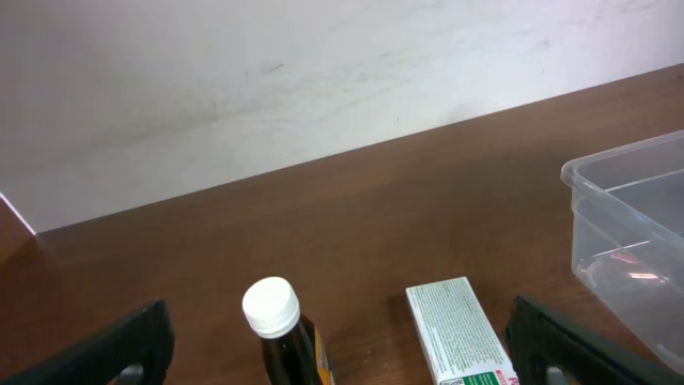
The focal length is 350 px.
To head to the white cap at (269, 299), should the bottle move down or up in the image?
up

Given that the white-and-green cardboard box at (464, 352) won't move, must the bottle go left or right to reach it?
right

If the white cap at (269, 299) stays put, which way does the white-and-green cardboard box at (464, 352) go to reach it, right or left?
left

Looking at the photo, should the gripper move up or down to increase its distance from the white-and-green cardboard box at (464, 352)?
up

